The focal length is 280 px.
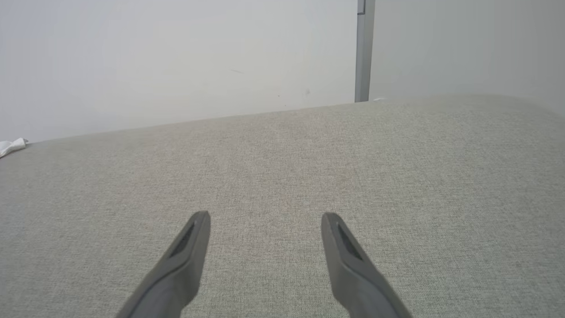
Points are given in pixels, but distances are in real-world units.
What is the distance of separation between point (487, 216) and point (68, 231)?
1.173ft

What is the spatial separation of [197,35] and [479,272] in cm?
58.7

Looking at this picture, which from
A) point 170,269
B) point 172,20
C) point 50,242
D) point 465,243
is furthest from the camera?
point 172,20

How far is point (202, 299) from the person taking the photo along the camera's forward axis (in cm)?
18.4

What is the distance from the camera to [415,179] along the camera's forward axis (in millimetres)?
264

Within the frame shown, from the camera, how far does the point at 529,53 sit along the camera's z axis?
0.608 meters

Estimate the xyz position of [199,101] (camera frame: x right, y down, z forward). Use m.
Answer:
(-0.191, -0.133, 0.648)

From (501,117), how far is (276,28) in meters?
0.407

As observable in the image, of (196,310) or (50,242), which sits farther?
(50,242)

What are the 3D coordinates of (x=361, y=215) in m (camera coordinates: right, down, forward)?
(0.063, 0.046, 0.232)

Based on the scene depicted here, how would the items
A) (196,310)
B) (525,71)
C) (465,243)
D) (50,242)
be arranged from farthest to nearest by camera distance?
(525,71)
(50,242)
(465,243)
(196,310)

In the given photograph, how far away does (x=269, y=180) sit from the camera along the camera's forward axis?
0.909ft

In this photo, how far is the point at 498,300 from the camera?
0.171 meters

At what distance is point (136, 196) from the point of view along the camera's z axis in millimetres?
277

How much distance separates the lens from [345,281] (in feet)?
0.270

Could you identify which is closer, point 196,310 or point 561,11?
point 196,310

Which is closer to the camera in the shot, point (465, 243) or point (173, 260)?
point (173, 260)

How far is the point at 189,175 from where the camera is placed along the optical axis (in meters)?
0.297

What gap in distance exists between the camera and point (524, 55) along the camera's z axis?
0.611 m

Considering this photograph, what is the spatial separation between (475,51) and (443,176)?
1.588ft

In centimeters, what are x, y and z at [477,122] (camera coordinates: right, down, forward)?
(22.7, -4.2, 34.7)

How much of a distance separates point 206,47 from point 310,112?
11.94 inches

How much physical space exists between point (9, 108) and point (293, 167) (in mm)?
776
